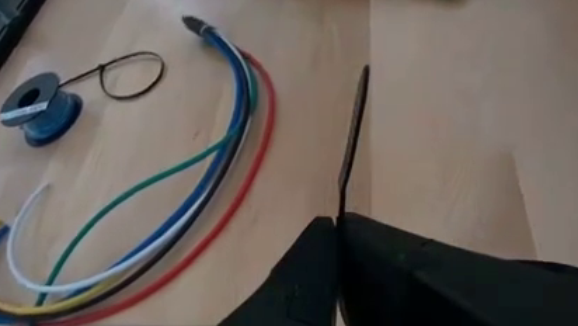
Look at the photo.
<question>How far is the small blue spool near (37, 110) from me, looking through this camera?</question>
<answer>around 0.419 metres</answer>
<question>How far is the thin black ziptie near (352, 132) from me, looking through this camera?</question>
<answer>around 0.311 metres</answer>
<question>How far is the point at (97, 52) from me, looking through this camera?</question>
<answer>around 0.512 metres</answer>
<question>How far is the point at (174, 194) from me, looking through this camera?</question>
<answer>around 0.344 metres</answer>
